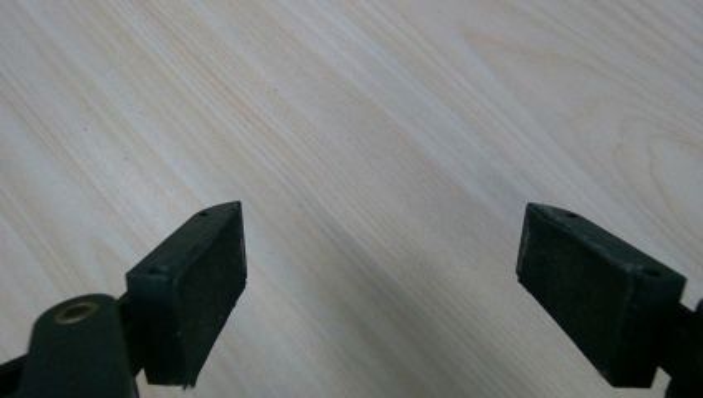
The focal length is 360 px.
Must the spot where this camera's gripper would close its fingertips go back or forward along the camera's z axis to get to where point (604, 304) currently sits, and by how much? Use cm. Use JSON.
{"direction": "back", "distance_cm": 4.3}

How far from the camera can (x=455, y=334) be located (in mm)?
133

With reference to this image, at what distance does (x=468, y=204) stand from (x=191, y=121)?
0.120 metres

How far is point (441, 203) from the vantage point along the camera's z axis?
0.143 metres

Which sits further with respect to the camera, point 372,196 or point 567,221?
point 372,196

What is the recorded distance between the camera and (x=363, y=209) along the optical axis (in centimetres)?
14.3

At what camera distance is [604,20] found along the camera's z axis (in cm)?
15.7

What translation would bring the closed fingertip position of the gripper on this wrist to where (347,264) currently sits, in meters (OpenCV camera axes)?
(-0.010, 0.019, 0.027)

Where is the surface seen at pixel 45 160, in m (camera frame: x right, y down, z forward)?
(-0.129, -0.016, 0.152)

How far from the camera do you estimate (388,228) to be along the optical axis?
142 millimetres

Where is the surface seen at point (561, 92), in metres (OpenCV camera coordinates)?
(0.089, -0.045, 0.151)

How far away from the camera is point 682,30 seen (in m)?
0.155

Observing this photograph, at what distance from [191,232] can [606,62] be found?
6.89 inches

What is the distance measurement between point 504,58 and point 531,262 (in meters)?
0.101

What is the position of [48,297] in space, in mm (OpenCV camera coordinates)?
(-118, 39, 140)

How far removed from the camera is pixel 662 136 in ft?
0.478

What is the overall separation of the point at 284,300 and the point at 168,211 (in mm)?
60

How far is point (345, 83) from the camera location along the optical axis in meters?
0.155

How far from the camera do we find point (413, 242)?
0.140 metres

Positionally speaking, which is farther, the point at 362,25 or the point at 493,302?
the point at 362,25

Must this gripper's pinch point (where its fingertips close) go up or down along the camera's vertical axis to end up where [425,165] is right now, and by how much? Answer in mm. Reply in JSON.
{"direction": "up", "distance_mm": 20}

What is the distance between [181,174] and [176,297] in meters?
0.098

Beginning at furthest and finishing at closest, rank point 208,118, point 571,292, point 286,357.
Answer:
1. point 208,118
2. point 286,357
3. point 571,292

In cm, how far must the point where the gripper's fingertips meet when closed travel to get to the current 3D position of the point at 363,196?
3.3

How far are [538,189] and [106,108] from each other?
18.4 cm

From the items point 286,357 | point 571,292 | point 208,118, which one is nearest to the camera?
point 571,292
